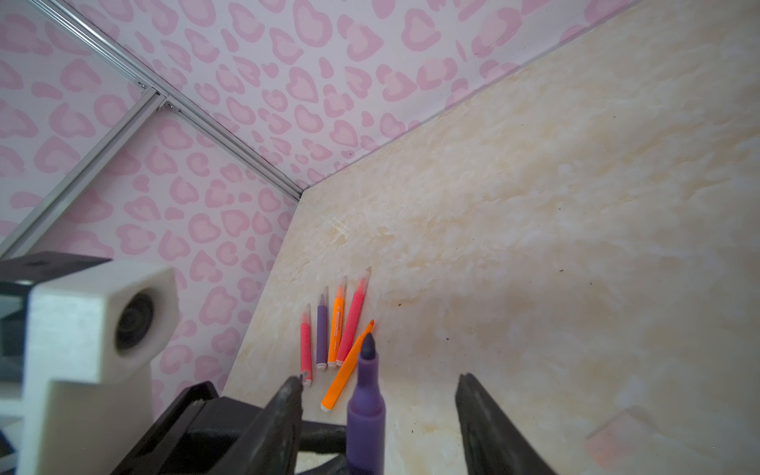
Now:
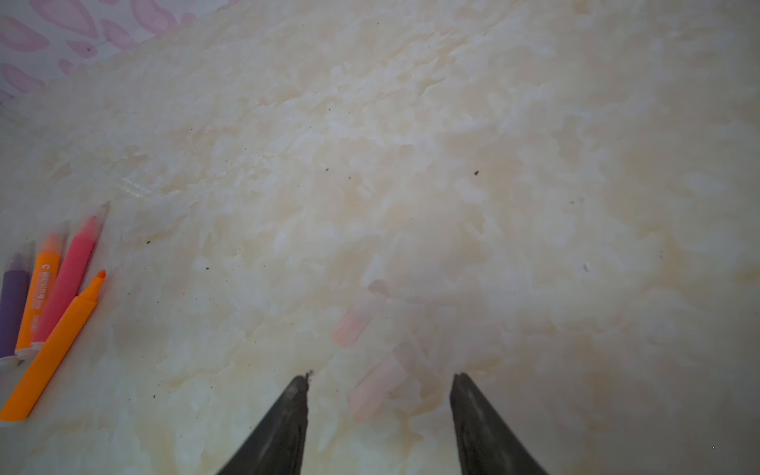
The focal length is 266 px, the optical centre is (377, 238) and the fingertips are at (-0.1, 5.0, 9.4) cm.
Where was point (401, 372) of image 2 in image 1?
out of view
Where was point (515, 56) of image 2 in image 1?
out of view
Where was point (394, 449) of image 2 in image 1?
out of view
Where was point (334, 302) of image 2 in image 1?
[582, 412]
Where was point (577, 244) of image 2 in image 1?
out of view
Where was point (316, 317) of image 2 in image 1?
[561, 420]
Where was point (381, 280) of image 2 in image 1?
[644, 408]
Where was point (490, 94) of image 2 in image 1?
out of view
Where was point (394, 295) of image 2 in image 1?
[666, 432]
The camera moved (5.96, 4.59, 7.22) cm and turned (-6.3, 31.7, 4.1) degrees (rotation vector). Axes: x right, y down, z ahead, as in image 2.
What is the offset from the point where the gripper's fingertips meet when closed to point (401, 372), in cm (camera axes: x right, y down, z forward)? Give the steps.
Same point in image 1: out of view, so can't triangulate
Depth ≈ 16.0 cm
Right of the camera ≈ 1.4 cm
Down from the camera ≈ 7.5 cm
From the fingertips = (right, down, depth) − fingertips = (1.4, 7.5, 16.0) − (-0.1, 5.0, 9.4) = (1.5, 2.5, 6.6) cm
Between the fingers? no
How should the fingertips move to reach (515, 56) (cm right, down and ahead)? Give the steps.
Same point in image 1: out of view, so can't triangulate
Depth ≈ 22.2 cm
Right of the camera ≈ 11.6 cm
Down from the camera ≈ -14.2 cm
From the fingertips = (right, down, depth) − fingertips = (11.6, -14.2, 22.2) − (-0.1, 5.0, 9.4) = (11.7, -19.2, 12.8) cm
Between the fingers? no
